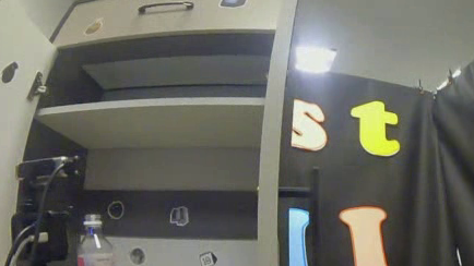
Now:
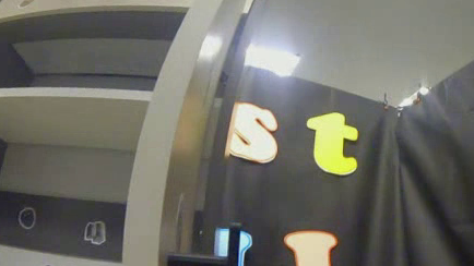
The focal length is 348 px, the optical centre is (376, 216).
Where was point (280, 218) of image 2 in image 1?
[334, 197]
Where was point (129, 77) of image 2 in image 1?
[191, 87]
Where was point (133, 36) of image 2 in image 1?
[192, 54]
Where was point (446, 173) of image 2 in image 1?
out of view
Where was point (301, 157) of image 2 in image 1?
[349, 142]
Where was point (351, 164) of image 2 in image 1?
[394, 145]
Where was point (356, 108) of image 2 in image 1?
[394, 95]
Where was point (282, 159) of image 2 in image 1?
[331, 146]
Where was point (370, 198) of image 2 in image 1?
[414, 175]
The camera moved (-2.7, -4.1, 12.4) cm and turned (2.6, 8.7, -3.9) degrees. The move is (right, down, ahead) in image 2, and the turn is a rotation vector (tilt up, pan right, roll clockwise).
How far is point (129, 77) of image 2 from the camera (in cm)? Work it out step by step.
Match in image 1: (191, 87)
Lens distortion: too large to triangulate
Depth by eye: about 50.3 cm
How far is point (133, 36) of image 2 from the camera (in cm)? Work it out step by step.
Match in image 1: (192, 54)
Lens distortion: too large to triangulate
Depth by eye: about 38.7 cm
